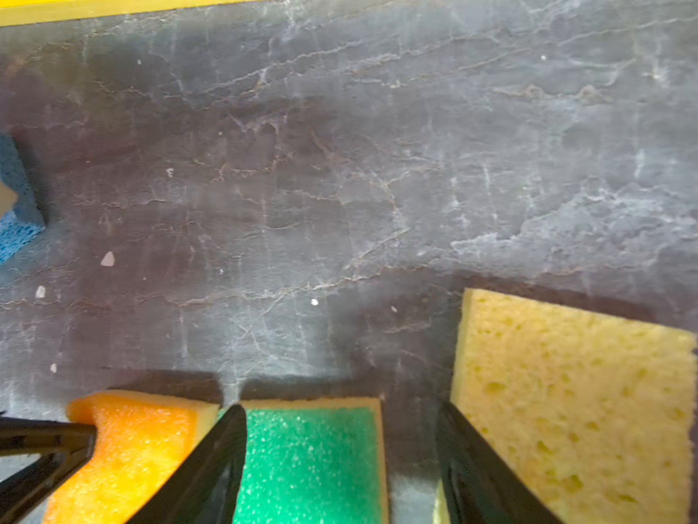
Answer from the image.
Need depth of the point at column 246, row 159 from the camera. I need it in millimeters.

Roughly 160 millimeters.

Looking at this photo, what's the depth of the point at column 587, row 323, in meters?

Somewhere near 0.113 meters.

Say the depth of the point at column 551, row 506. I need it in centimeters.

Estimated at 10.7 centimeters.

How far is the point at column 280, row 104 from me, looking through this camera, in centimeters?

16.2 centimeters, roughly.

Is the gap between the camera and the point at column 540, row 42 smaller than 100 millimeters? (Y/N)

N

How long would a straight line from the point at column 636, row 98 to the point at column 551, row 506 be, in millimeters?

My estimate is 163 millimeters.

